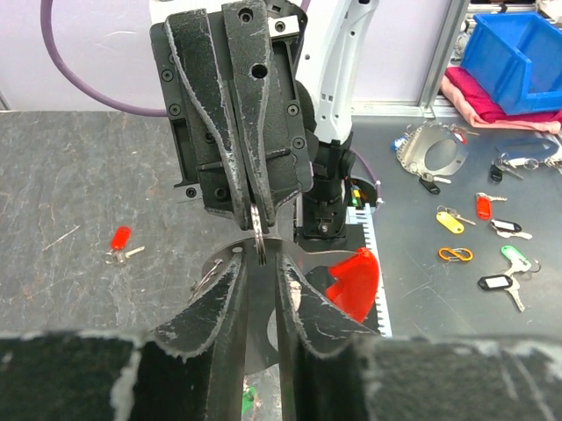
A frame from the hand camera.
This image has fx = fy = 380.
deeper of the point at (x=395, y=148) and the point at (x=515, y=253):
the point at (x=395, y=148)
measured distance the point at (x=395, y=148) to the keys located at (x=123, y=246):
55 cm
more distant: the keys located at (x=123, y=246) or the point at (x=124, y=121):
the point at (x=124, y=121)
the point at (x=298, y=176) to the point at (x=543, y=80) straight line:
92 cm
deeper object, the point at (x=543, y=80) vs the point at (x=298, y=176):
the point at (x=543, y=80)
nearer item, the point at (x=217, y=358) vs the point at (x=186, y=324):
the point at (x=217, y=358)
